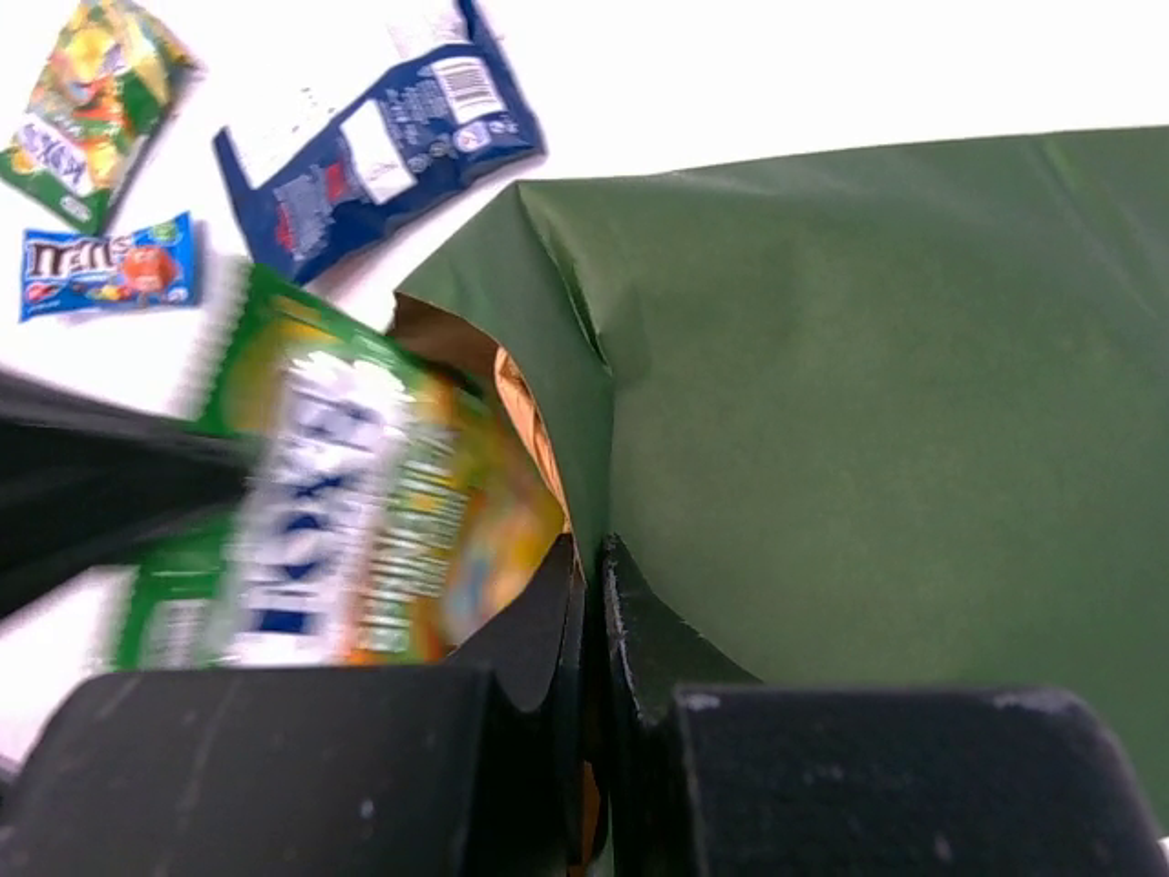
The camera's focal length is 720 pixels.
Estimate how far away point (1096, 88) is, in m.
0.335
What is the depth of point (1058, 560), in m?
0.195
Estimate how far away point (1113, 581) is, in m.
0.197
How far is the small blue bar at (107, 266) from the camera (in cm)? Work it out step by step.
Actual span: about 12.3 cm
Endpoints: (20, 275), (196, 258)
Span in pixels = sqrt((196 - 20)^2 + (275 - 258)^2) = 177 px
Distance = focal length * actual span / span in pixels = 720 * 12.3 / 177 = 50.0 cm
